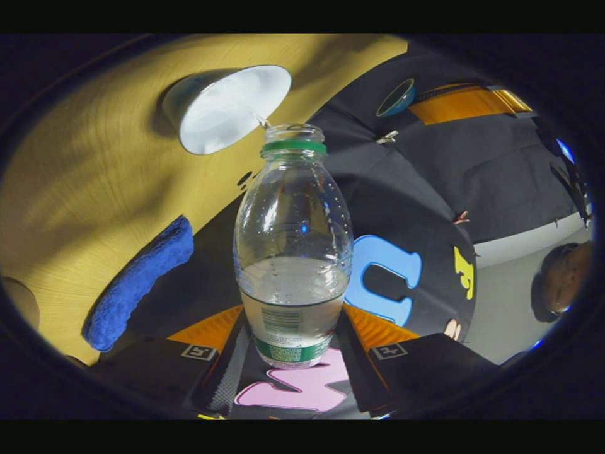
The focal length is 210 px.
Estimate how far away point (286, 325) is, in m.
0.105
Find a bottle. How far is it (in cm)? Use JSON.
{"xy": [292, 252], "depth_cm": 9.3}
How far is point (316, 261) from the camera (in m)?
0.094
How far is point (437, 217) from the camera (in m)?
0.722
